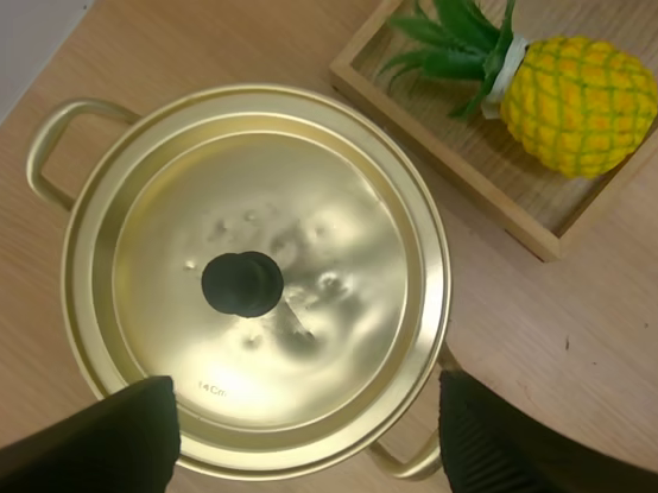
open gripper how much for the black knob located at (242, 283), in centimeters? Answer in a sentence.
The physical width of the black knob located at (242, 283) comes out to 3.3 cm.
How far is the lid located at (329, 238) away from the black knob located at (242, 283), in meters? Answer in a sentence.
The actual distance between the lid located at (329, 238) and the black knob located at (242, 283) is close to 0.044 m.
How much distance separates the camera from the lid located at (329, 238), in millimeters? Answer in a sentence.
The camera sees the lid located at (329, 238) at a depth of 199 mm.
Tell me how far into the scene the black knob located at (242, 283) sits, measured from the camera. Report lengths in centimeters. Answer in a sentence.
The camera is separated from the black knob located at (242, 283) by 17.3 cm.
